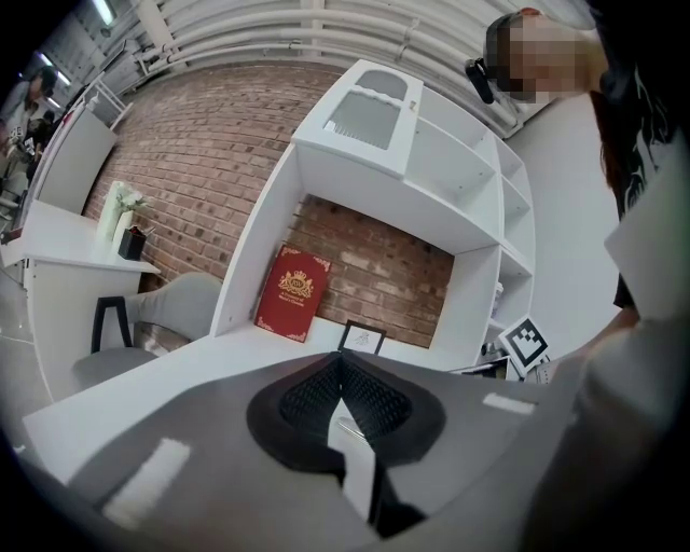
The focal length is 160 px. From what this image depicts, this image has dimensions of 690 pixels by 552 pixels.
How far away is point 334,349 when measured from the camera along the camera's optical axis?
52.3 cm

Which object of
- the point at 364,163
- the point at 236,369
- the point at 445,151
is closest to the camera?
the point at 236,369

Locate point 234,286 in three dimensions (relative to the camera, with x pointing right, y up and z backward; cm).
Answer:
(-24.6, -3.1, -33.6)

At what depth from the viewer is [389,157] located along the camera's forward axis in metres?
0.351

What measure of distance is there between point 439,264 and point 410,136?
1.855 ft

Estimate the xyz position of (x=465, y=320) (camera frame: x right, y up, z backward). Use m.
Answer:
(0.429, -0.166, -0.471)

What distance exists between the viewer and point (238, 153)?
24.56 inches

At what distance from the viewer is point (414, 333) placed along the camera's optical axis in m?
0.678

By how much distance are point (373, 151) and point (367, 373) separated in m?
0.454

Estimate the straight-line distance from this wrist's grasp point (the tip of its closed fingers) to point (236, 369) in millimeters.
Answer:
272

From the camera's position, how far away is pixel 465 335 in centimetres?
44.7

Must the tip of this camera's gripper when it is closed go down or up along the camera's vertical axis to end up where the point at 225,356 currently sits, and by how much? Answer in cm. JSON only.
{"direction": "down", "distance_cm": 11.3}

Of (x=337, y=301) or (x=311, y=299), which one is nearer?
(x=311, y=299)

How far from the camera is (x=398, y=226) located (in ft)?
2.012

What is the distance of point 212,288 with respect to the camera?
0.553 meters

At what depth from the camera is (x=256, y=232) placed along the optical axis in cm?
35.6

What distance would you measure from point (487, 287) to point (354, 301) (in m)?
0.487

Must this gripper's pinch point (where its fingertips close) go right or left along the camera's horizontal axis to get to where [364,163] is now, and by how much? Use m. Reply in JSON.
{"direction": "right", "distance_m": 0.051}

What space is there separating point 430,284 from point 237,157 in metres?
1.118

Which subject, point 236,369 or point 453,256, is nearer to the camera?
point 236,369

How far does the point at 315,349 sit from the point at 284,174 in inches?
20.03

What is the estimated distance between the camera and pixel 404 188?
38.9 cm

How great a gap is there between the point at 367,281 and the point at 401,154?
467 millimetres

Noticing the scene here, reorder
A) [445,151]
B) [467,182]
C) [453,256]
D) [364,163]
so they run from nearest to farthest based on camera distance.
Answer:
[364,163] → [445,151] → [467,182] → [453,256]

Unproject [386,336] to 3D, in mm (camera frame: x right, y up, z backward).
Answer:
(196, -279, -664)

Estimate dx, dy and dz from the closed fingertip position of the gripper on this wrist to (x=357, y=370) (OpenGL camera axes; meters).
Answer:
(0.001, -0.004, 0.023)
